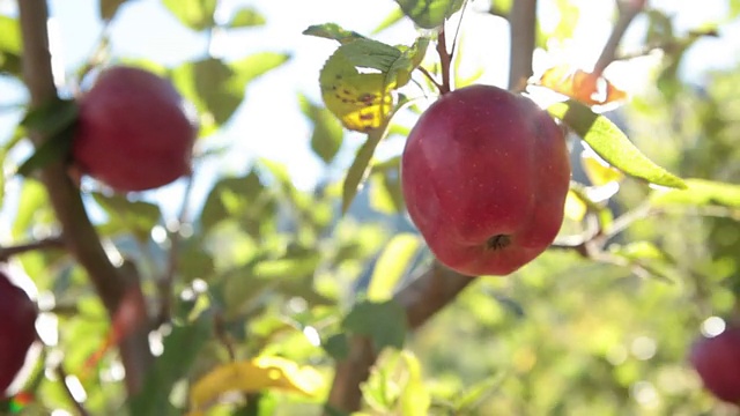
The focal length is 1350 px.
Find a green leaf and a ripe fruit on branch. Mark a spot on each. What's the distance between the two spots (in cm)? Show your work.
Green leaf: pixel (612, 143), depth ≈ 55.2 cm
Ripe fruit on branch: pixel (485, 180), depth ≈ 55.1 cm
Gap in the image plane ≈ 5.4 cm
Depth gap = 55.2 - 55.1 = 0.1 cm
Total distance = sqrt(gap in the image plane^2 + depth gap^2) = sqrt(5.4^2 + 0.1^2) = 5.4 cm
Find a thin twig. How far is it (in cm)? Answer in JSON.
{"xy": [174, 257], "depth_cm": 87.8}
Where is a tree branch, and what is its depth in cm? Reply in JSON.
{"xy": [415, 316], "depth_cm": 78.5}
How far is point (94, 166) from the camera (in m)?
0.787
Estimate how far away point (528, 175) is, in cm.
55.2
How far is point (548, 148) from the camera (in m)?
0.561
